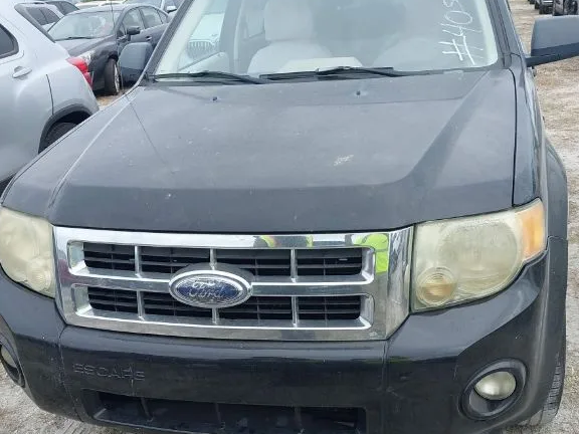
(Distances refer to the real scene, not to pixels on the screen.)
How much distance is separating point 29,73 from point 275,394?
3883 millimetres

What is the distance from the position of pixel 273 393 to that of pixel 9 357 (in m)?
0.93

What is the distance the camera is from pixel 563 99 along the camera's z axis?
8.38 m

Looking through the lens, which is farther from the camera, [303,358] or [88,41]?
[88,41]

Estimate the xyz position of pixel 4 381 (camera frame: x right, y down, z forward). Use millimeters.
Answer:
(-1298, 750, 3197)

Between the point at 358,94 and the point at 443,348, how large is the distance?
45.0 inches

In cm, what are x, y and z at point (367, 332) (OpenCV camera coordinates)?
(21, 31, 184)

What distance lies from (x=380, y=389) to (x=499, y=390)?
35 centimetres

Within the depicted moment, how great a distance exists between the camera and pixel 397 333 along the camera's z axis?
1.84 metres

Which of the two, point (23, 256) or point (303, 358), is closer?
point (303, 358)

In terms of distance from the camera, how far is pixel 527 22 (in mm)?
17748

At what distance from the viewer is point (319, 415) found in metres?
1.99

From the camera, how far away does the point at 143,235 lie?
191 centimetres

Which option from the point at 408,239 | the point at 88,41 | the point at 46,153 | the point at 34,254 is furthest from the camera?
the point at 88,41

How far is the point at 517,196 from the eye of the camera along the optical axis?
6.21ft

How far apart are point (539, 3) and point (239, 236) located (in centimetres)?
2210

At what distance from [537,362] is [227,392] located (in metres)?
0.87

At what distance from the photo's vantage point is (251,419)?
6.66 ft

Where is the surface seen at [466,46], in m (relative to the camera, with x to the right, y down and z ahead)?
(0.74, -0.71, 2.90)

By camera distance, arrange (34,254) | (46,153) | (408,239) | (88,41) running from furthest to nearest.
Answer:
(88,41)
(46,153)
(34,254)
(408,239)

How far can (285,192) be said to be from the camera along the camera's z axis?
1896 millimetres

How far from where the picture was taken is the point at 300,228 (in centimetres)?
181

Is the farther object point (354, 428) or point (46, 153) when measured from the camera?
point (46, 153)
